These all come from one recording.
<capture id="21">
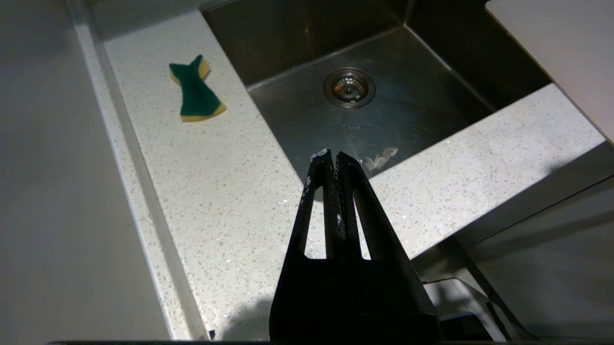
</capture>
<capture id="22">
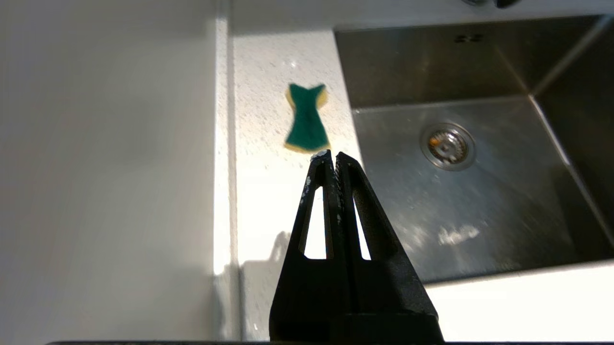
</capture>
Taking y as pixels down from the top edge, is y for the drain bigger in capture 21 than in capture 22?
no
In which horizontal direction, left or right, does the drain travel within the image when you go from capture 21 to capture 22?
right
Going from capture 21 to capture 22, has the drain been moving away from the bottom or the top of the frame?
the top
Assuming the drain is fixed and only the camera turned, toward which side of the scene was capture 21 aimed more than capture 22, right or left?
right
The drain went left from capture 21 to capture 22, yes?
no
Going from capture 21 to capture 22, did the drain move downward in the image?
yes
